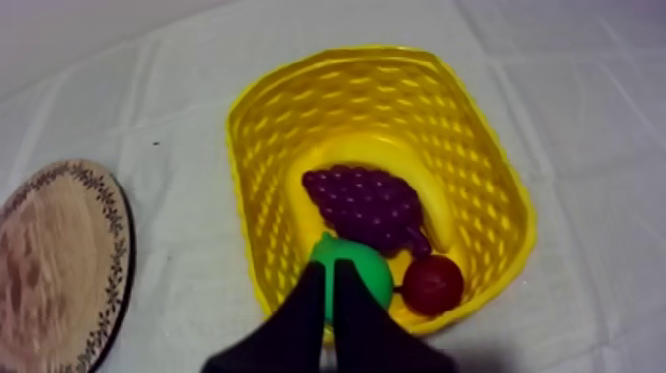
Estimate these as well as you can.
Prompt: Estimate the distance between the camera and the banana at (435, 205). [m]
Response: 0.320 m.

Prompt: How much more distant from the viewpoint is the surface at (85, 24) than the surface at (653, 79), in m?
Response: 0.103 m.

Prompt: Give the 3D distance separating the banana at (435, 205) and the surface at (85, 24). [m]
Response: 0.614 m.

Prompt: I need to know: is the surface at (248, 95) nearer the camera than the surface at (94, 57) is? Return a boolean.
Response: True

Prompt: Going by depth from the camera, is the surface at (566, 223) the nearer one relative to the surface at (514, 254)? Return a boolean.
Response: False

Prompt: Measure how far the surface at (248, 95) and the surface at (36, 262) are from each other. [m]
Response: 0.345 m.

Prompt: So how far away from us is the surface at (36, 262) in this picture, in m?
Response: 0.349 m.

